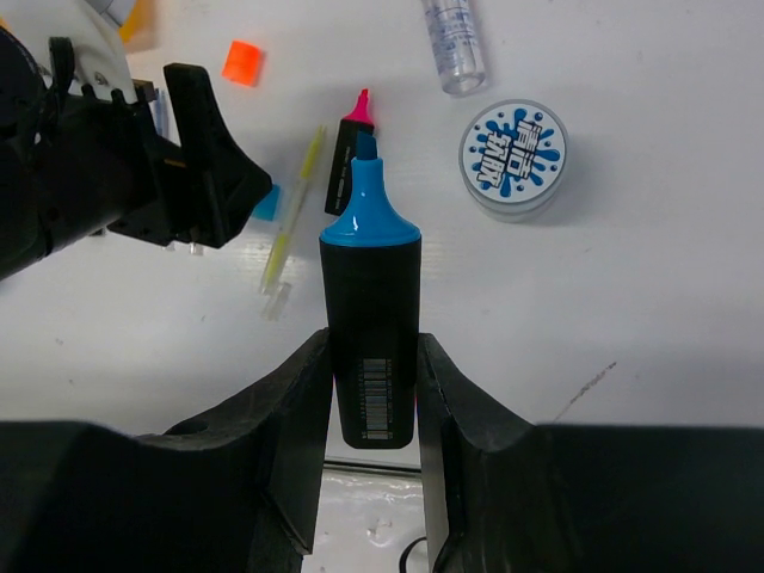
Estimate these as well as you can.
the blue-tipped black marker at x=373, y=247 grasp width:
1.0 inches
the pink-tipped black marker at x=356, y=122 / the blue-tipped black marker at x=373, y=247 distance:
10.3 inches
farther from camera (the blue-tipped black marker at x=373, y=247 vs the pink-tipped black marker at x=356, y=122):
the pink-tipped black marker
